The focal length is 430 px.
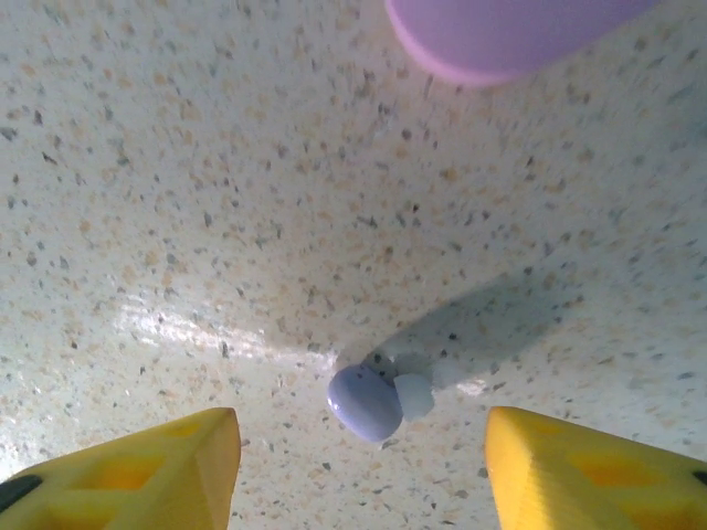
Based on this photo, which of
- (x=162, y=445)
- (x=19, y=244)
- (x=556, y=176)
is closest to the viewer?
(x=162, y=445)

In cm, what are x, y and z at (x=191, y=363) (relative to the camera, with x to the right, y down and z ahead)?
(-4.8, 2.7, 12.6)

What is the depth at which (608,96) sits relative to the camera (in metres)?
0.094

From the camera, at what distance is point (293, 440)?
129 millimetres

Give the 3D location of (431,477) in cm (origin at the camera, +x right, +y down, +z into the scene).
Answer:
(2.3, 6.2, 12.7)

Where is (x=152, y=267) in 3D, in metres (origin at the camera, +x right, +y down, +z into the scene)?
(-0.056, 0.000, 0.118)

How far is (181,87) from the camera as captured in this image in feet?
0.342

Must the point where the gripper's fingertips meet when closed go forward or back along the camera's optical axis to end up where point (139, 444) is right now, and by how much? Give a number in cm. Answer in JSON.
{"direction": "back", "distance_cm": 1.9}

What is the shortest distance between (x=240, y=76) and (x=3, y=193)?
0.246ft

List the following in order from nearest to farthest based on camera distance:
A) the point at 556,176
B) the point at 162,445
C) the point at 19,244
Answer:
the point at 162,445 → the point at 556,176 → the point at 19,244

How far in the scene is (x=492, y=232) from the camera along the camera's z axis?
106mm

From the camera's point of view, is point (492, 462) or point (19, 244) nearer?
point (492, 462)

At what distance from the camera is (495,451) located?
0.287ft

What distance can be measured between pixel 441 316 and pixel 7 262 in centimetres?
12.4

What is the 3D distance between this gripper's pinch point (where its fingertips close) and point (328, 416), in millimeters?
35

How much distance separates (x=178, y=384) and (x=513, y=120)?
0.380 feet

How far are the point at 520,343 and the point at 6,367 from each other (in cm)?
15.4

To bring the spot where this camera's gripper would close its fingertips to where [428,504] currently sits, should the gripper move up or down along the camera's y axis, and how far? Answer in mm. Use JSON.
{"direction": "down", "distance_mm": 36}

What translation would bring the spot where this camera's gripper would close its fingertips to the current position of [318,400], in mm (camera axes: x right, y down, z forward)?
(-12, 3, 31)

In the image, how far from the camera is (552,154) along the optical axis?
0.325ft

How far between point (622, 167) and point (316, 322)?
0.083 meters

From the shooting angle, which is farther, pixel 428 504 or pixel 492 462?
pixel 428 504

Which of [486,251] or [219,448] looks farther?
[486,251]

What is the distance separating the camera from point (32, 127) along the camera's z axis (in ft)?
0.364

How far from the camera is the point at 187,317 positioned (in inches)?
4.78

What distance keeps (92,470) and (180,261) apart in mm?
60

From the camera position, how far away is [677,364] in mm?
110
